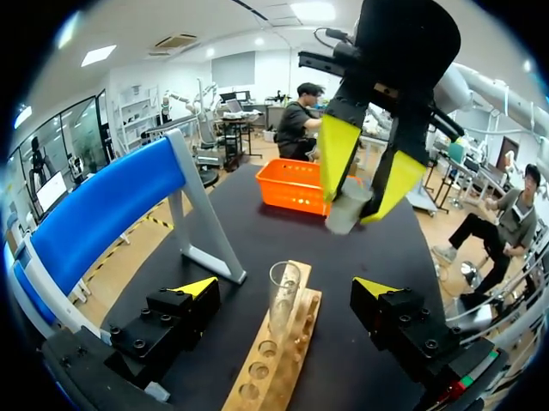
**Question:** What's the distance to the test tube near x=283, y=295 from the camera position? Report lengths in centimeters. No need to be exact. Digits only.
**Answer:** 12

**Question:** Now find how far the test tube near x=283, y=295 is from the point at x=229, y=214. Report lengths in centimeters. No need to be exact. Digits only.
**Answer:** 39

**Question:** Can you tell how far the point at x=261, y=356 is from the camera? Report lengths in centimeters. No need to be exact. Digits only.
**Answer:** 15

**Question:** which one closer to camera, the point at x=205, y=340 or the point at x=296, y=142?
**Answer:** point at x=205, y=340

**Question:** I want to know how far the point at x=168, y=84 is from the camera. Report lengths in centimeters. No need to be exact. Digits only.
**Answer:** 353

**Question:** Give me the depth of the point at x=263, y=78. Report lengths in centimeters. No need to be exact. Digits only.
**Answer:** 445

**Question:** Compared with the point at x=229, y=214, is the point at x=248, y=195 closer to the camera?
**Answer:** no

